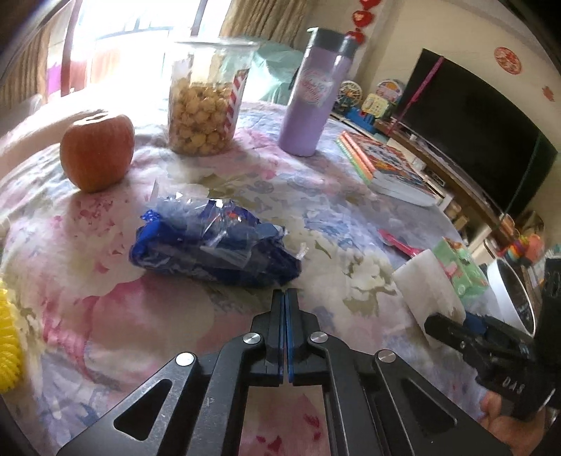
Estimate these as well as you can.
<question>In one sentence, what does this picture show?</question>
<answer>A black gripper reaches over a cluttered table in a room, with a crumpled blue wrapper, a round orange-red fruit, a jar of snacks and a purple flask on it.</answer>
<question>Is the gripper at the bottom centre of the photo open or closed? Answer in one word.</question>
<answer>Closed</answer>
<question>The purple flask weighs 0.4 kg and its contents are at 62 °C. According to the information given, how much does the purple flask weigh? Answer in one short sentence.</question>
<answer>The purple flask weighs 0.4 kg.</answer>
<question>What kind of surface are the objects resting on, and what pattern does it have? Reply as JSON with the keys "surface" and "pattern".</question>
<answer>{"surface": "table", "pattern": "floral"}</answer>
<question>From this photo, how wide is the crumpled blue snack wrapper at pixel (214, 246) (cm)? Just the number.</question>
<answer>5.1</answer>
